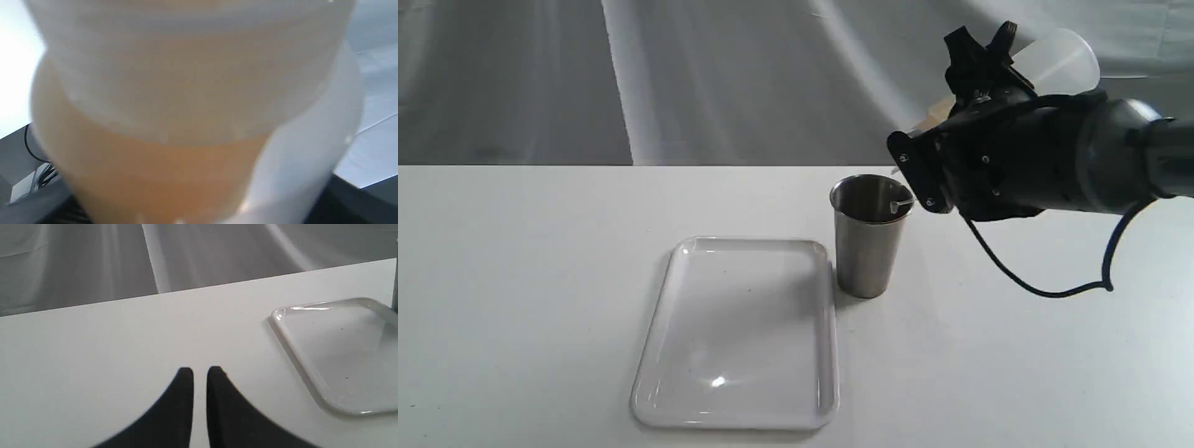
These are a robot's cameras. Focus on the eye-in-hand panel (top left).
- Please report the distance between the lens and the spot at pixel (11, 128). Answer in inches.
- 18.1 inches
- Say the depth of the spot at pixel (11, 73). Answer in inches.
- 14.1 inches
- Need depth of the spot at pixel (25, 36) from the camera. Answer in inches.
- 13.0 inches
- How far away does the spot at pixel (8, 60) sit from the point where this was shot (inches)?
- 13.3 inches
